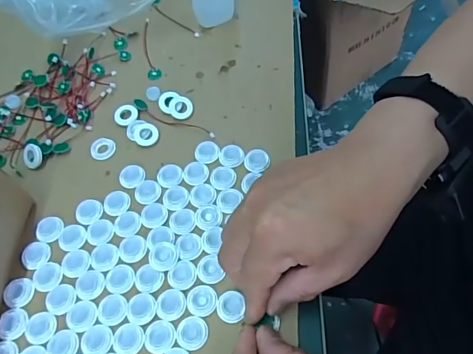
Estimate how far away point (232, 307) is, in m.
0.309
